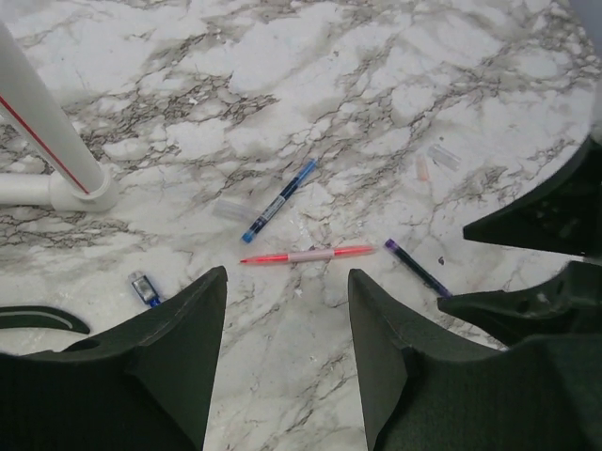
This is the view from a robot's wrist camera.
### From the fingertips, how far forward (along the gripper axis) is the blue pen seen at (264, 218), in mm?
About 160 millimeters.

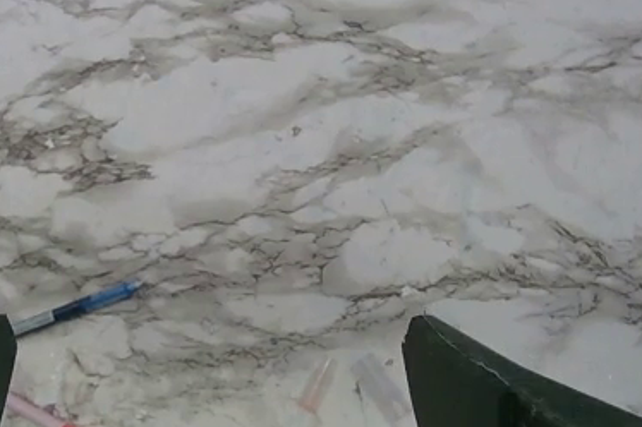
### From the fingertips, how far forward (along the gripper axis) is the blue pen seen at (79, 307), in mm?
About 173 millimeters.

